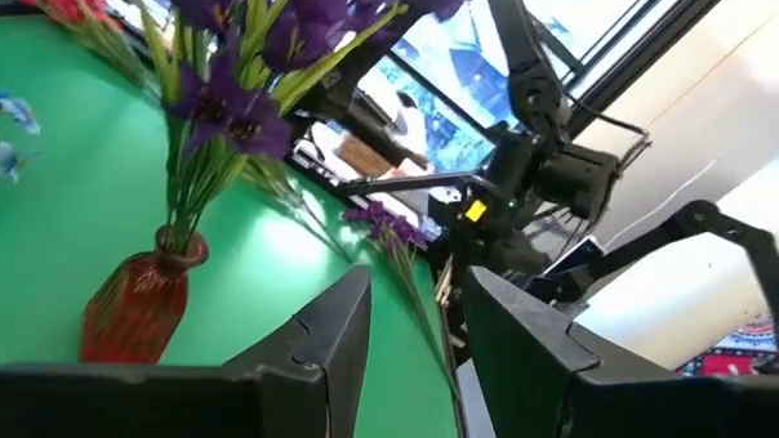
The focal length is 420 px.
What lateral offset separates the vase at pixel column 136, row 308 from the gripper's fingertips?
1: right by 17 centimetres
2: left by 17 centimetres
2
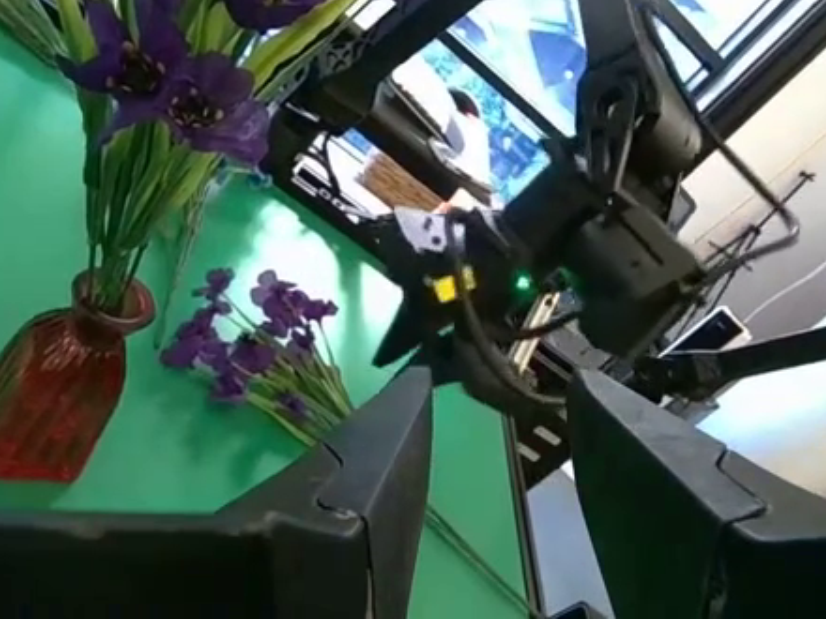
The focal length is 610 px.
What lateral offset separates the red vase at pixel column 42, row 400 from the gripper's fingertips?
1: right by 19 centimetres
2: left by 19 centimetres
2
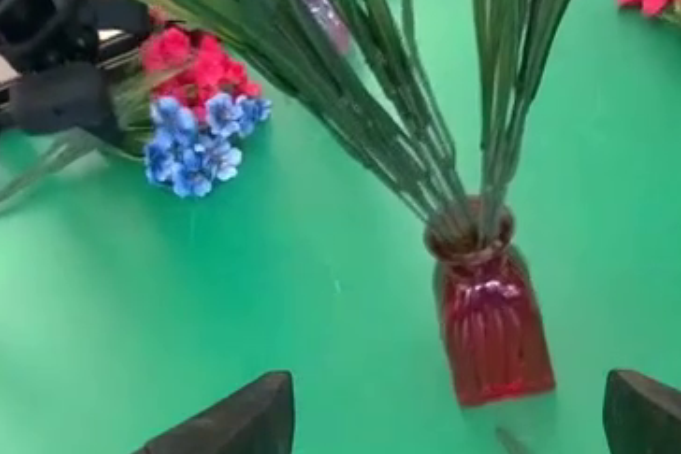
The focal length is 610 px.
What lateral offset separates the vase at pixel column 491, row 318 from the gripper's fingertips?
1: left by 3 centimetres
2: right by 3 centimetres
2
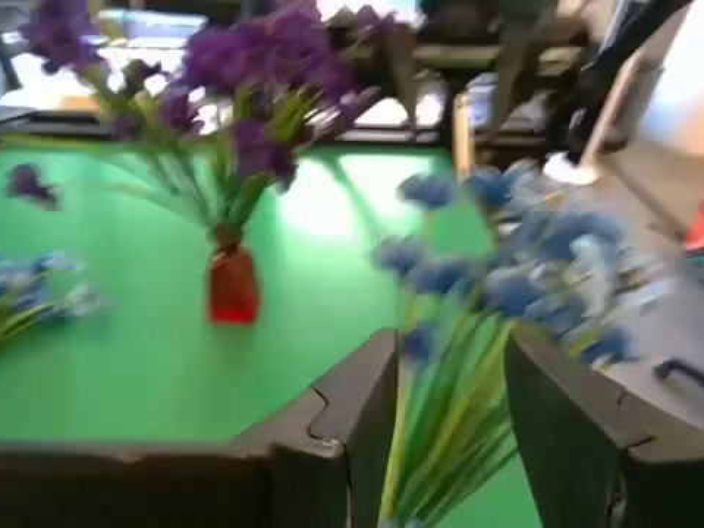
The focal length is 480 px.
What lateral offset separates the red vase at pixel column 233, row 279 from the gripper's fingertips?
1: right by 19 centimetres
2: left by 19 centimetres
2
